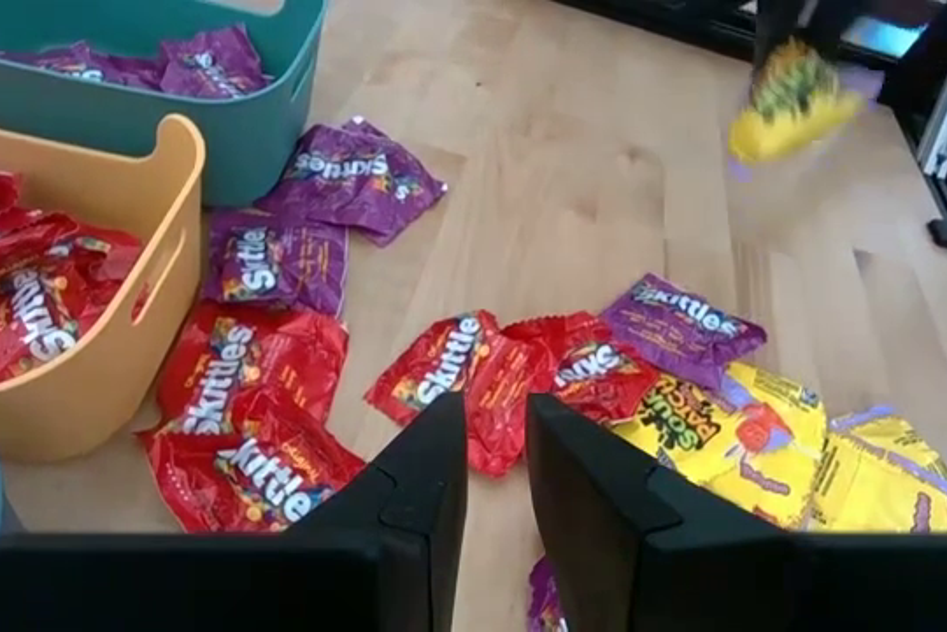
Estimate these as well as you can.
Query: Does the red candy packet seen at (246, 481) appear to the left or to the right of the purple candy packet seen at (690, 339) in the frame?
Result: left
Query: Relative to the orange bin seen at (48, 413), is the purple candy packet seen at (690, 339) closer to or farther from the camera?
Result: farther
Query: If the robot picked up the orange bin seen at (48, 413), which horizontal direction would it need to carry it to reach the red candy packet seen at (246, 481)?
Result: right
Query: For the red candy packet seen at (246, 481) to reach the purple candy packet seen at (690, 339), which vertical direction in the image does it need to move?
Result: up
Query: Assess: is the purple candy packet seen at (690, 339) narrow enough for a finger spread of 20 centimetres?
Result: yes
